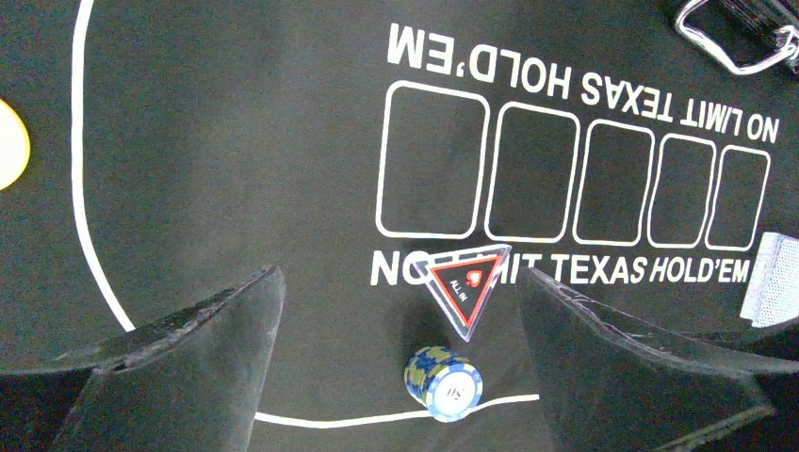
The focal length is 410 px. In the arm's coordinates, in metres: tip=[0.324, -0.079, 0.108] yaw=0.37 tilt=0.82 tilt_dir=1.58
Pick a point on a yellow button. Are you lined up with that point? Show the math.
Yellow button: at (15, 141)
Spot straight below the gripper: (339, 236)
Gap right in the image ≈ -0.146 m
Gap up in the image ≈ 0.051 m
Image right, in the arm's axes = (cos(yaw), sin(yaw)) = (cos(0.37), sin(0.37)) = (0.932, 0.362)
Image up, in the arm's axes = (-sin(yaw), cos(yaw)) = (-0.362, 0.932)
Move = gap right * image right + gap up * image up = -0.146 * (0.932, 0.362) + 0.051 * (-0.362, 0.932) = (-0.155, -0.005) m
Target = tip + move = (0.324, -0.079) + (-0.155, -0.005) = (0.169, -0.084) m
Distance to move = sqrt((-0.155)^2 + (-0.005)^2) = 0.155 m
Lined up (within 0.02 m)? 0.155 >= 0.02, so no
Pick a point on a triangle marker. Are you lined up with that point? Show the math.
Triangle marker: at (459, 272)
Spot straight below the gripper: (339, 236)
Gap right in the image ≈ 0.078 m
Gap up in the image ≈ -0.027 m
Image right, in the arm's axes = (cos(yaw), sin(yaw)) = (cos(0.37), sin(0.37)) = (0.932, 0.362)
Image up, in the arm's axes = (-sin(yaw), cos(yaw)) = (-0.362, 0.932)
Move = gap right * image right + gap up * image up = 0.078 * (0.932, 0.362) + (-0.027) * (-0.362, 0.932) = (0.082, 0.003) m
Target = tip + move = (0.324, -0.079) + (0.082, 0.003) = (0.406, -0.076) m
Distance to move = sqrt(0.082^2 + 0.003^2) = 0.082 m
Lined up (within 0.02 m)? 0.082 >= 0.02, so no
